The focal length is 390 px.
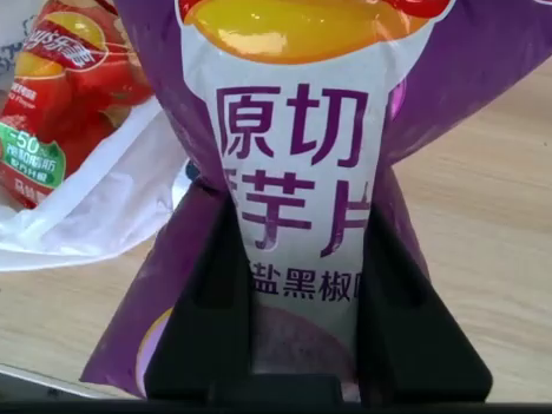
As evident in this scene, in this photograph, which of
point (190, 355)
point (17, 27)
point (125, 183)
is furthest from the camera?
point (17, 27)

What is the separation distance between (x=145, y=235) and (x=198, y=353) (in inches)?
10.04

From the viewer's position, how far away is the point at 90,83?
28.9 centimetres

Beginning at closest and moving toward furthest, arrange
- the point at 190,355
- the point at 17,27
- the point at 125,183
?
the point at 190,355 → the point at 125,183 → the point at 17,27

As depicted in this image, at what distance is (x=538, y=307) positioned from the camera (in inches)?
12.92

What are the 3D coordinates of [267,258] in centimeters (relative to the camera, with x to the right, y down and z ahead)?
(-0.2, 1.1, 8.3)

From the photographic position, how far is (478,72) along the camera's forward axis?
9.4 centimetres

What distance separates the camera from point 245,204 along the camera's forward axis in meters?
0.082

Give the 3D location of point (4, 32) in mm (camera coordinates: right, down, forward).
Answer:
(-264, -170, 368)

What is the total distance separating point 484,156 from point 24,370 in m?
0.454

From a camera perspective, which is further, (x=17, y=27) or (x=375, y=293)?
(x=17, y=27)

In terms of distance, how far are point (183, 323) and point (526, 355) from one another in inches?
12.94

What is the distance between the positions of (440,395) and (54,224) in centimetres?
26.2

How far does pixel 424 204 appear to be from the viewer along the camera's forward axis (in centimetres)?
37.0

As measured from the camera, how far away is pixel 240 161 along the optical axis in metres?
0.081

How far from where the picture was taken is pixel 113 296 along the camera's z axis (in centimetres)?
29.6

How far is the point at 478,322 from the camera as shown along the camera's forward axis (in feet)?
1.034

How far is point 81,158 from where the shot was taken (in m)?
0.301

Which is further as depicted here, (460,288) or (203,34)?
(460,288)

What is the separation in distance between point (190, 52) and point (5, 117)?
24.7cm

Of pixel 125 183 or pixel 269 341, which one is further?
pixel 125 183

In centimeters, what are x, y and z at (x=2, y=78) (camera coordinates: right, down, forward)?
(-28.3, -13.3, 39.2)

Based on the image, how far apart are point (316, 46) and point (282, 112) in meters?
0.014
